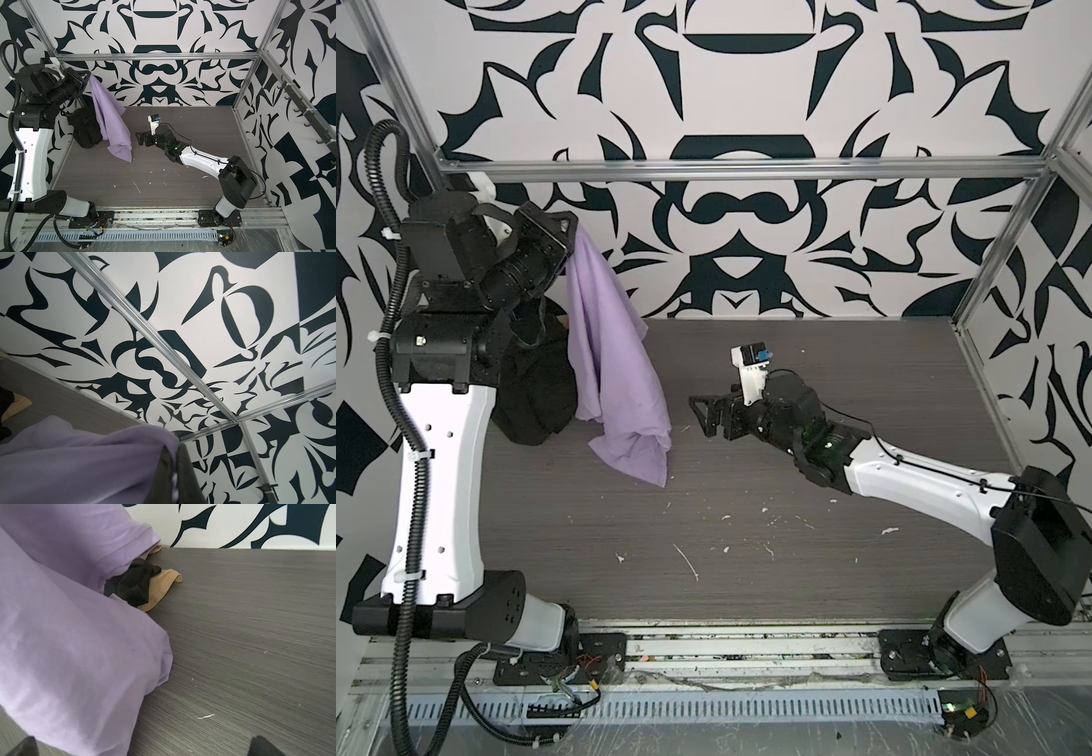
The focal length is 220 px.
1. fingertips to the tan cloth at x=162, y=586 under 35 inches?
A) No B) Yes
B
